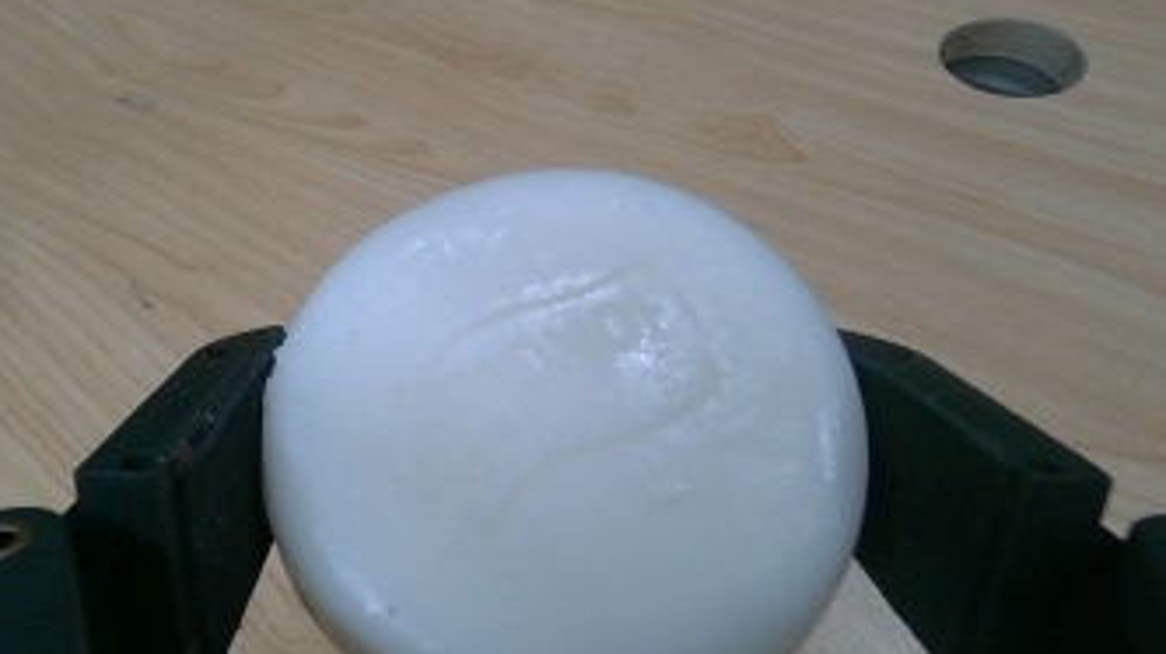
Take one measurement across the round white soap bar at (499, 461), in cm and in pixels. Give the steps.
Physical span ≈ 6.4 cm
Edge pixels: (264, 461), (863, 461)
Span in the image = 863 − 264 = 599 px
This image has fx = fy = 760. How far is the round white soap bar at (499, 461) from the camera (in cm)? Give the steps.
Distance = focal length × physical span / span in the image = 760 × 6.4 / 599 = 8.1 cm
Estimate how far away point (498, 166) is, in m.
0.294
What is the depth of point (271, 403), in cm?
8.6
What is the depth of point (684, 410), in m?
0.078
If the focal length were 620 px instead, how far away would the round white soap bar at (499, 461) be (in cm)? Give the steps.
Distance = focal length × physical span / span in the image = 620 × 6.4 / 599 = 6.6 cm
